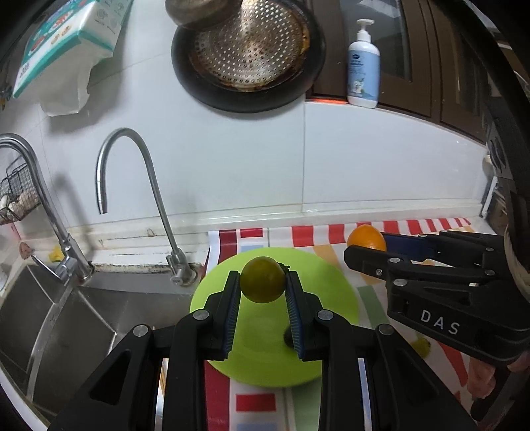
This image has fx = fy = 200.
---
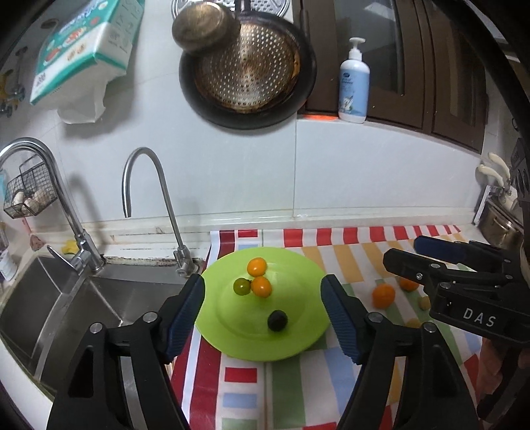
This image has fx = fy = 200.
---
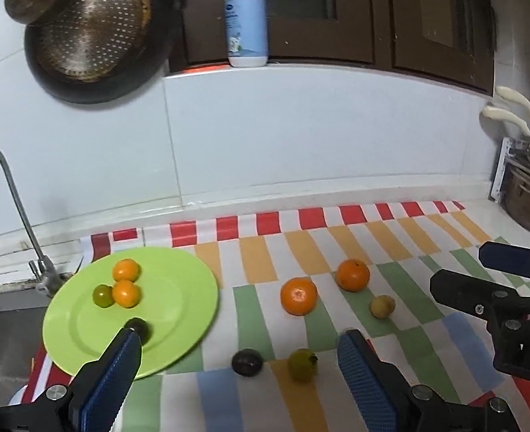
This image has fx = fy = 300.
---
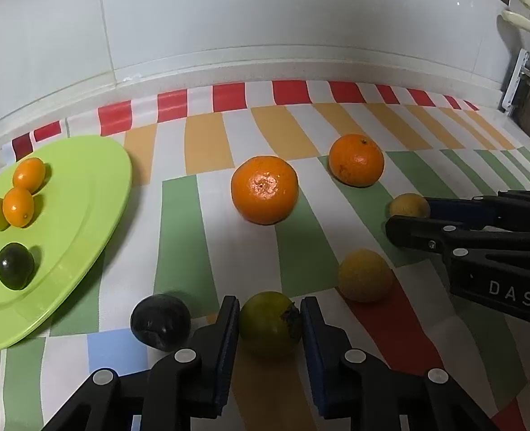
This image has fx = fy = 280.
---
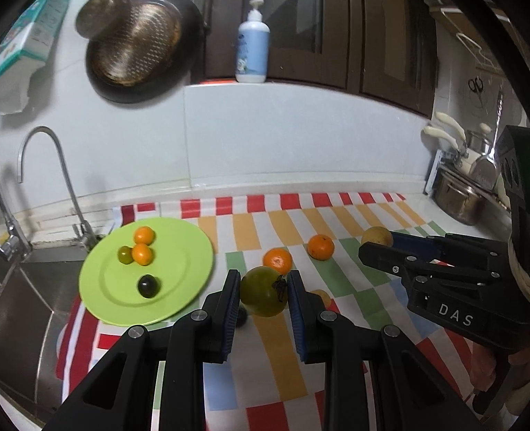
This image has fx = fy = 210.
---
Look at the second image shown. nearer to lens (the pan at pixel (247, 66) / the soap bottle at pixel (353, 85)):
the pan
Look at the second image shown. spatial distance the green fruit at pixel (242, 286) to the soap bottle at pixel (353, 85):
408 millimetres
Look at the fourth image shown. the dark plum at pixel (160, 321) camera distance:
105 millimetres
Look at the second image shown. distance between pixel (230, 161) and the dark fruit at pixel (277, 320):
282 millimetres
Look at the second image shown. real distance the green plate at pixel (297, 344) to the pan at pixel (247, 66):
393 millimetres
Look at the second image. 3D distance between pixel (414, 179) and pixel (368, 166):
149 millimetres
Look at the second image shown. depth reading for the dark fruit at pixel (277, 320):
248 millimetres
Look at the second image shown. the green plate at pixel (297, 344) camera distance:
226 millimetres
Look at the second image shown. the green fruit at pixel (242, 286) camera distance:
301 millimetres
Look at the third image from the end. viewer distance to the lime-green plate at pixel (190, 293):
324 millimetres
